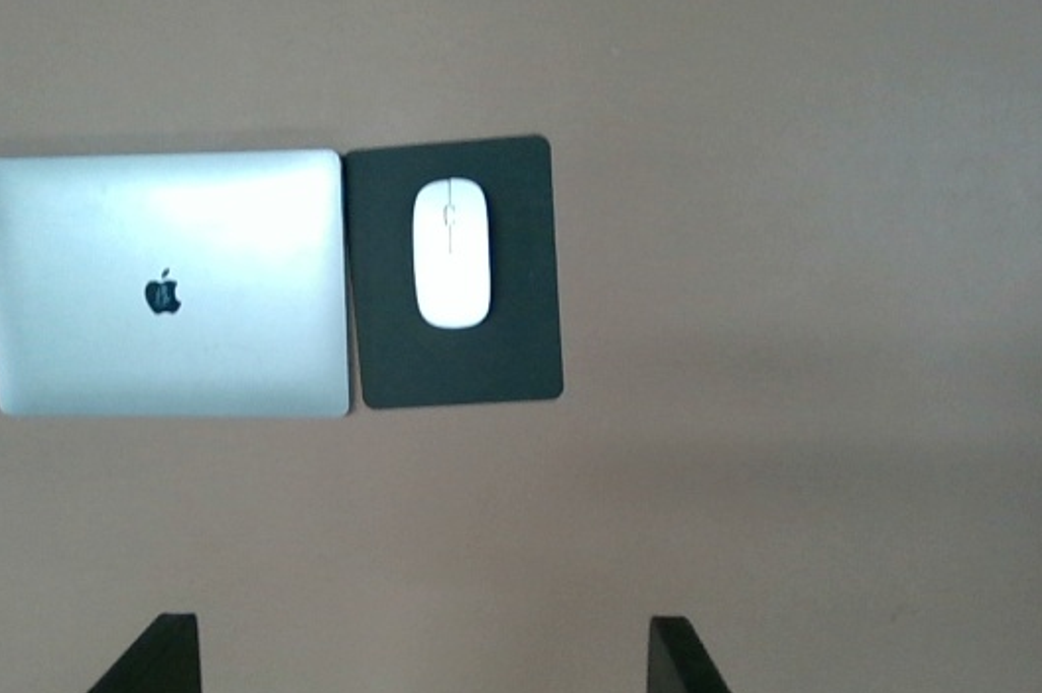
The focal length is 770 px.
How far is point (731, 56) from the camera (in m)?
0.571
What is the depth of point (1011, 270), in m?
0.581
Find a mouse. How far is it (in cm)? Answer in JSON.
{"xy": [452, 254], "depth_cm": 59.7}
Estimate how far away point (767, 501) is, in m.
0.619
